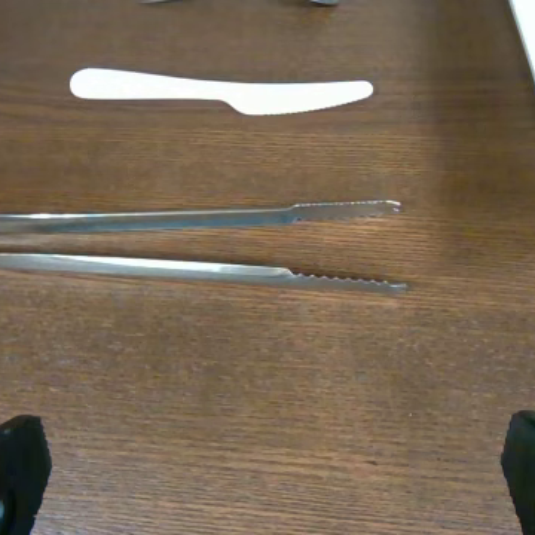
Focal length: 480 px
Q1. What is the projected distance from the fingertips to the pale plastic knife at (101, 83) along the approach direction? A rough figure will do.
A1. About 9 inches

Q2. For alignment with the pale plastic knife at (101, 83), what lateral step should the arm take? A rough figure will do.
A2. 4 inches to the left

